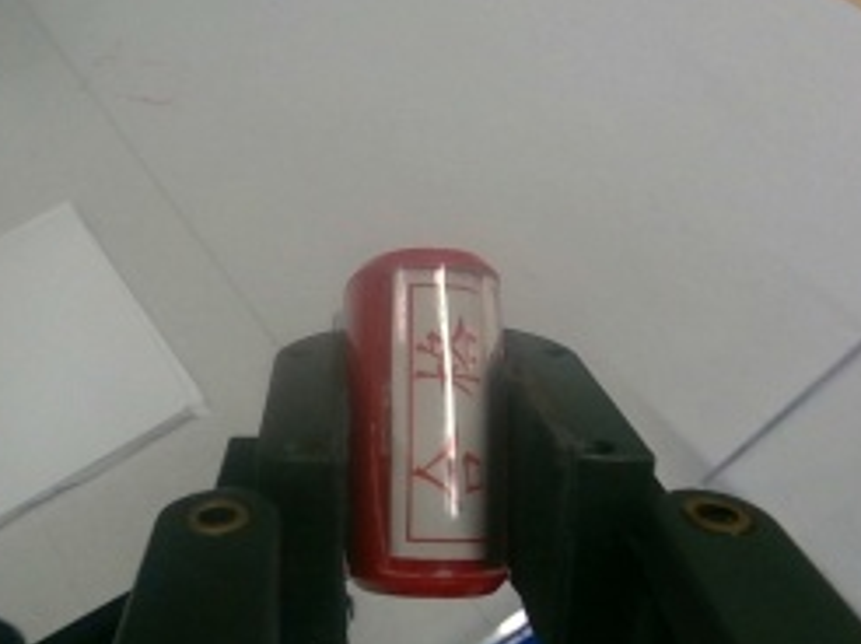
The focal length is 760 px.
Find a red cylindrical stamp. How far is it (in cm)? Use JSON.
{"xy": [421, 323], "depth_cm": 9.8}
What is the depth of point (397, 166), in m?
0.296
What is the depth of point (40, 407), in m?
0.246
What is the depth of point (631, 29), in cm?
33.1
